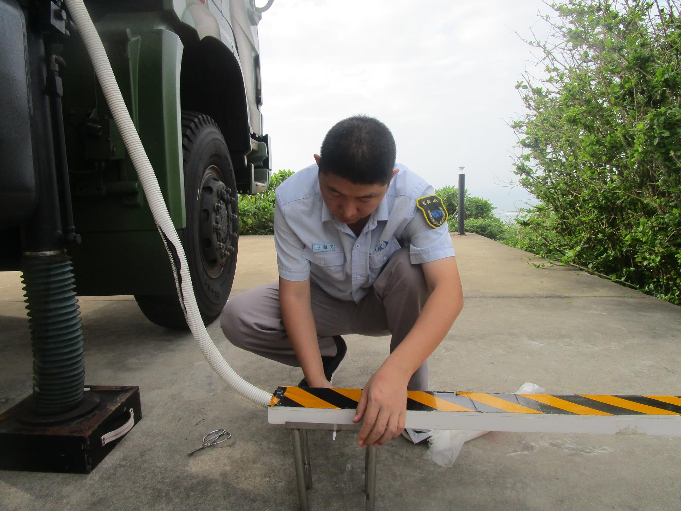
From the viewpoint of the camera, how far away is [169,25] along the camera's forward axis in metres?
1.47

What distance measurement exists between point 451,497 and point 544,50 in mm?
3511

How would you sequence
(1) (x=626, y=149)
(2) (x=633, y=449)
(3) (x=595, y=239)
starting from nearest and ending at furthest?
(2) (x=633, y=449)
(1) (x=626, y=149)
(3) (x=595, y=239)

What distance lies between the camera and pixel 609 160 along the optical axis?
296 centimetres

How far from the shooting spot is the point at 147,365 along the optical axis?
1.84m

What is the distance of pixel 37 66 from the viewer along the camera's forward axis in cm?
104

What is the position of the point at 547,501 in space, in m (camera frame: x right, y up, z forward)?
(0.47, -0.56, 1.06)

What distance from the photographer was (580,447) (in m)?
1.27

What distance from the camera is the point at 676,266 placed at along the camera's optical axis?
8.66 ft

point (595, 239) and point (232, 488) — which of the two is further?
point (595, 239)

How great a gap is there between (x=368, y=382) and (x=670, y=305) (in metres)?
2.32

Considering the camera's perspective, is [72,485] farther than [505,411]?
Yes

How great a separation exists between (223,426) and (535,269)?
2.99m

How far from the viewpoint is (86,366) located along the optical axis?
1837 mm

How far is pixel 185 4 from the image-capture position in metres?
1.55

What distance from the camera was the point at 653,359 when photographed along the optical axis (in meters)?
1.82

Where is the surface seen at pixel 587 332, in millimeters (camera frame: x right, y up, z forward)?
(1132, -354, 2152)

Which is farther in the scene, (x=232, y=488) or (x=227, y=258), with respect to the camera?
(x=227, y=258)

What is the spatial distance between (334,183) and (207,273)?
1028 mm

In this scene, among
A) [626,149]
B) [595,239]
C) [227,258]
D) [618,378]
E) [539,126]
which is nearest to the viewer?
[618,378]

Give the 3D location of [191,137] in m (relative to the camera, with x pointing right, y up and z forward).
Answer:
(-0.57, 0.45, 1.78)

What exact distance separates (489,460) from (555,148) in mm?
3339

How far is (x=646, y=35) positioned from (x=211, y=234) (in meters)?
2.58
